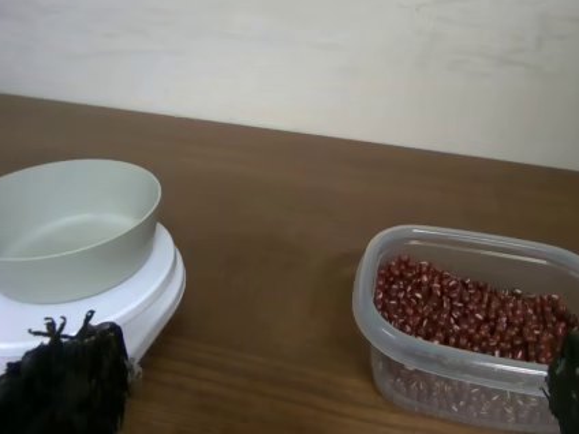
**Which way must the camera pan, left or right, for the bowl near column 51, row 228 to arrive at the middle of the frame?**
left

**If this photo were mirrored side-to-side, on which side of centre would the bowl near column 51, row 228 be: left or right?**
right

